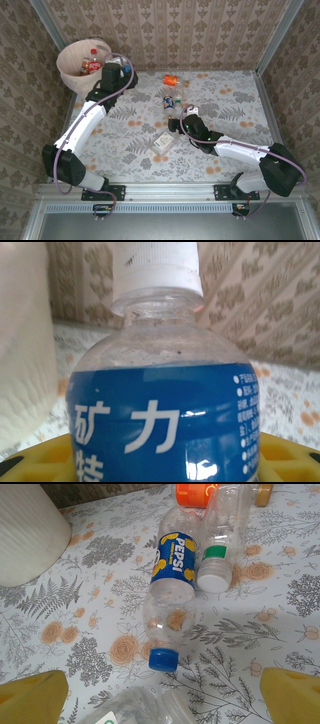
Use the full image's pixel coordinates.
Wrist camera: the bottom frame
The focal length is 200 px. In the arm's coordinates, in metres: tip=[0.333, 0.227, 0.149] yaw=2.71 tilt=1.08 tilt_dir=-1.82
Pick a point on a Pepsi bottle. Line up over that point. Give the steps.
Pepsi bottle: pixel (172, 584)
Where the gripper would land: (206, 709)
Offset right in the picture ≈ -0.011 m
Offset up in the picture ≈ 0.117 m
Picture right, in the arm's axes = (cos(yaw), sin(yaw)) = (cos(2.71), sin(2.71)) = (-0.908, 0.418)
Picture up, in the arm's axes = (-sin(yaw), cos(yaw)) = (-0.418, -0.908)
Move = offset right × picture right + offset up × picture up = -0.011 × (-0.908, 0.418) + 0.117 × (-0.418, -0.908) = (-0.039, -0.111) m
New position = tip + move = (0.333, 0.227) + (-0.039, -0.111) = (0.294, 0.116) m
Distance to move = √((-0.039)² + (-0.111)²) = 0.118 m
Lined up before moving (within 0.02 m)? 0.118 ≥ 0.02, so no
